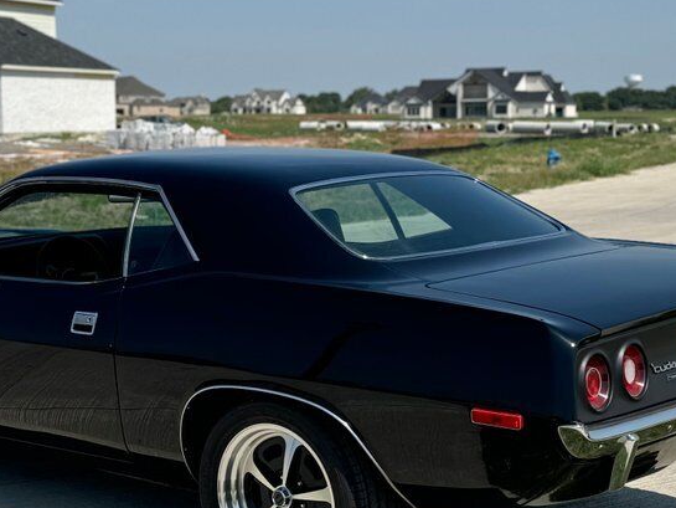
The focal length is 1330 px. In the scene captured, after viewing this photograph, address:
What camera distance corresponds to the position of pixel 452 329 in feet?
13.5

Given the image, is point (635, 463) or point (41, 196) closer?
point (635, 463)

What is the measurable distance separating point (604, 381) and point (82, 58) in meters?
54.7

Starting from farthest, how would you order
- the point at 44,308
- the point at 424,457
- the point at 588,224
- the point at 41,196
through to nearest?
the point at 588,224, the point at 41,196, the point at 44,308, the point at 424,457

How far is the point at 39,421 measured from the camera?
517 centimetres

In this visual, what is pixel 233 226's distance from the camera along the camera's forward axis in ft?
15.7

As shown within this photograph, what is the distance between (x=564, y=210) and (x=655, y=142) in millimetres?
37137

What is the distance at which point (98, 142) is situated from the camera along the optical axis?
49.9m

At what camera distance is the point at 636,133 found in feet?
238

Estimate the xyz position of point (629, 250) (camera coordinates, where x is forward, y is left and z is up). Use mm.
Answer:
(5400, -1167, 14)

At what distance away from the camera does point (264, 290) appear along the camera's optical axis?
14.9 ft

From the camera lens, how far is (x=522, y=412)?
395cm

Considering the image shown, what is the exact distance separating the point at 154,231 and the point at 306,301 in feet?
3.02

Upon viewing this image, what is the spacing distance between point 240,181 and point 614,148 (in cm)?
4532

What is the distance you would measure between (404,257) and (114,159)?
1423 mm

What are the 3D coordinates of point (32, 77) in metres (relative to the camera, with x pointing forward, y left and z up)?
(53.92, 12.51, 7.23)

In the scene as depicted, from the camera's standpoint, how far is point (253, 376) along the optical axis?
4.43m

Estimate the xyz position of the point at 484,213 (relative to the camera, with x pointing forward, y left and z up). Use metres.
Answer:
(5.46, -0.60, 0.17)

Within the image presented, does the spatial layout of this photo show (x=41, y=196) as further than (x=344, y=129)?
No

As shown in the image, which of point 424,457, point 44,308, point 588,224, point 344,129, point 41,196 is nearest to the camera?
point 424,457

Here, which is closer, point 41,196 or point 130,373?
point 130,373

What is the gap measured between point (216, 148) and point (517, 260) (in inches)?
60.3

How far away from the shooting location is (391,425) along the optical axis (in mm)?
4163
